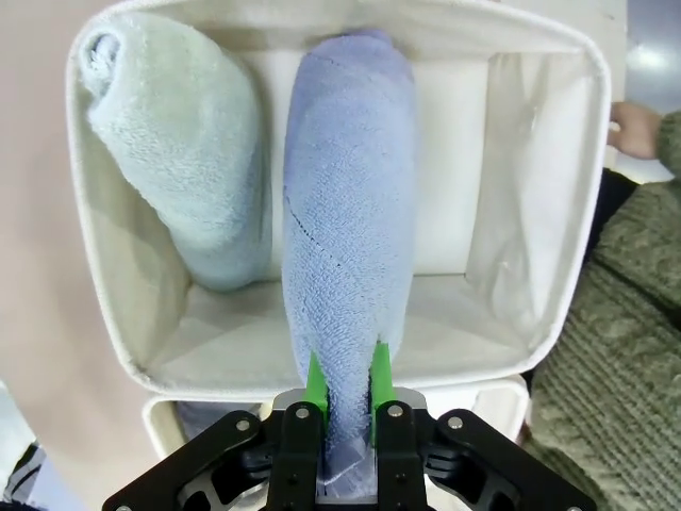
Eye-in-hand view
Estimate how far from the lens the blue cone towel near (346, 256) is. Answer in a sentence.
In camera coordinates, the blue cone towel near (346, 256) has a depth of 13.7 centimeters.

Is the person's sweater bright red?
No, it isn't.

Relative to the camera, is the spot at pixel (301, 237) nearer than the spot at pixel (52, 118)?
yes

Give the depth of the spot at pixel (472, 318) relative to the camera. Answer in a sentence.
In this image, the depth of the spot at pixel (472, 318) is roughly 29.0 centimeters.

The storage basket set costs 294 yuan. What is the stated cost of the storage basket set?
The storage basket set costs 294 yuan.

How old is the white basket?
Can't tell from the photo.

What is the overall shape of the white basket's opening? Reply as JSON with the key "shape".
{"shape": "rounded rectangle"}

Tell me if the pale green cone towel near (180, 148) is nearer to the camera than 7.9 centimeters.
no

